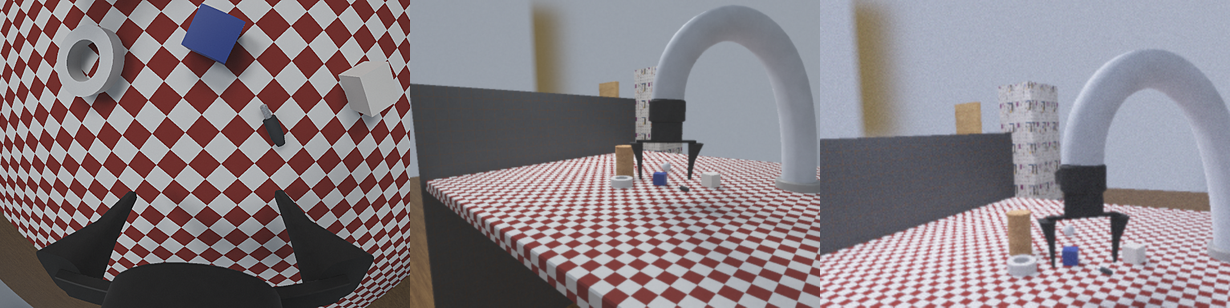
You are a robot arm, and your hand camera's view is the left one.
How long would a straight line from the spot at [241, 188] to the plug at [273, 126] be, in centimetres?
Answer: approx 6.1 centimetres
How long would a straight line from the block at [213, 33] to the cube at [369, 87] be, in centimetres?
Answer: approx 10.9 centimetres
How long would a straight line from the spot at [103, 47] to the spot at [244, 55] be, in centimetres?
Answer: approx 10.0 centimetres
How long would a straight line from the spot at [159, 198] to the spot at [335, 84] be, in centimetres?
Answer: approx 17.9 centimetres
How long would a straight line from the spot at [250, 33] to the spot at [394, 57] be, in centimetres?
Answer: approx 13.4 centimetres
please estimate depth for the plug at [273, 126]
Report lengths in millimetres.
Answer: 146 millimetres or so.
